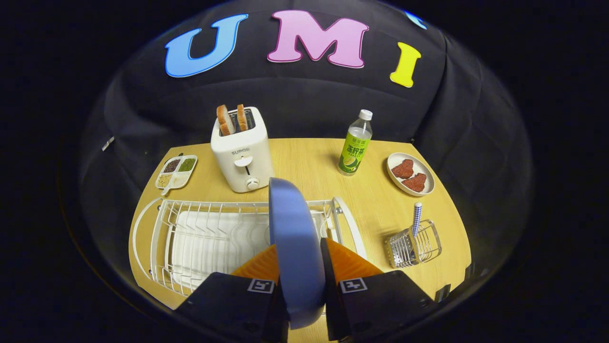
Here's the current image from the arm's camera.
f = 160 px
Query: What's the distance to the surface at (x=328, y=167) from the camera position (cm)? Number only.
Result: 45.2
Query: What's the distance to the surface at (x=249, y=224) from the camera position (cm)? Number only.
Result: 30.7
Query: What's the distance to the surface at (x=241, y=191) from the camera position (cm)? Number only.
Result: 35.9
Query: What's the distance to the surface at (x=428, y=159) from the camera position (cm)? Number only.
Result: 75.4
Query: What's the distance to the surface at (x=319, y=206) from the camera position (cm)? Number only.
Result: 35.2
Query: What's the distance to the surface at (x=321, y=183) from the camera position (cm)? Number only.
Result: 40.9
